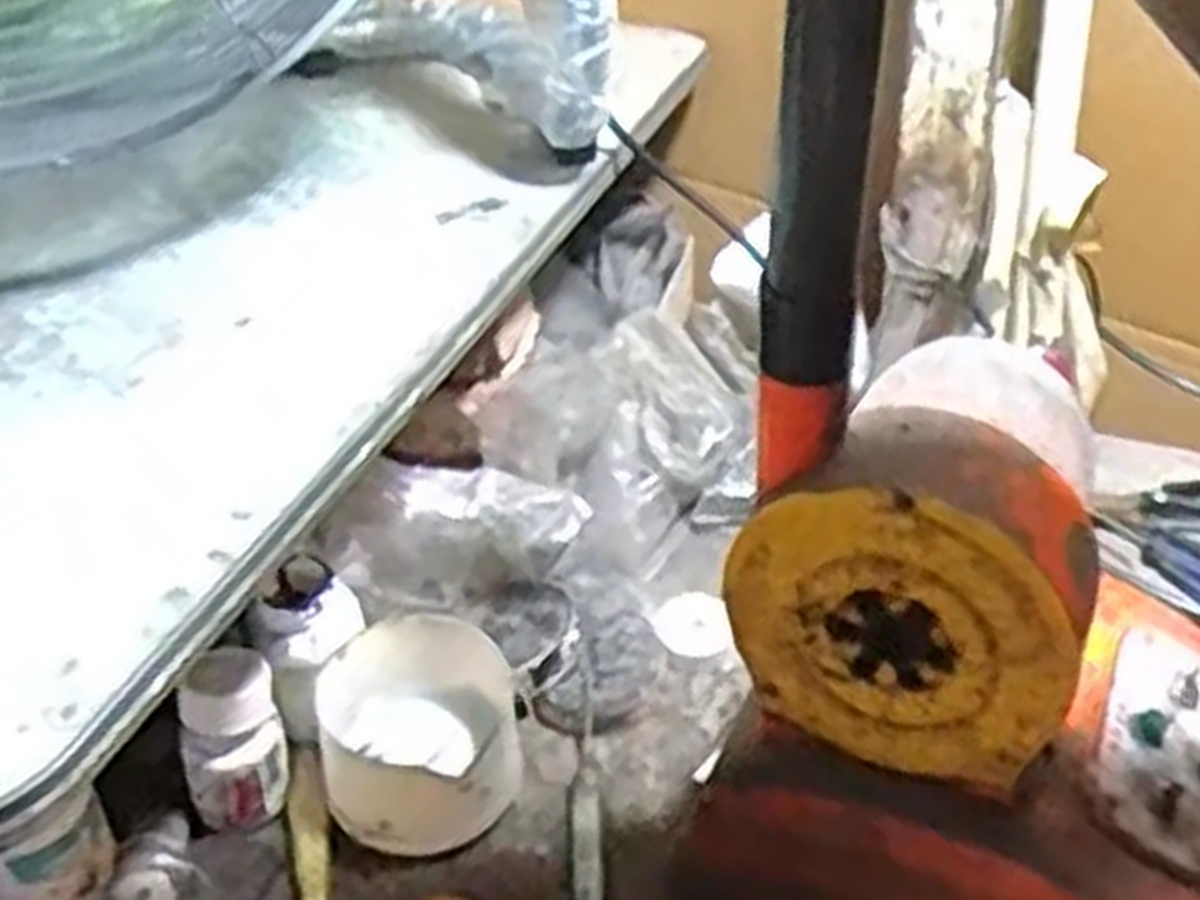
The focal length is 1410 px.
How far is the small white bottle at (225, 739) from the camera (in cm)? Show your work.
Opposite edges: (213, 648), (250, 830)
Physical size ≈ 8.2 cm
Apparent size = √((250 − 213)² + (830 − 648)²) = 186 px
Depth = focal length × physical size ÷ apparent size = 1410 × 8.2 ÷ 186 = 62.2 cm
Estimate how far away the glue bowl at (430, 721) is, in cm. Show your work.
Opposite edges: (418, 612), (418, 857)
Physical size ≈ 11.2 cm
Apparent size = 857 − 612 = 245 px
Depth = focal length × physical size ÷ apparent size = 1410 × 11.2 ÷ 245 = 64.5 cm
